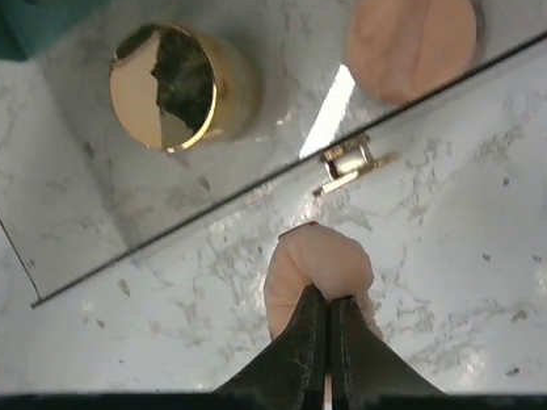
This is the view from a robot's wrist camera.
[request] Estimate the gold tin's real width, not how big it looks in the image. Answer in a sentence.
[reply] The width across the gold tin works out to 0.067 meters.
[request] Let me know the depth of the gold tin. Answer in a sentence.
[reply] The distance from the camera to the gold tin is 0.221 meters.
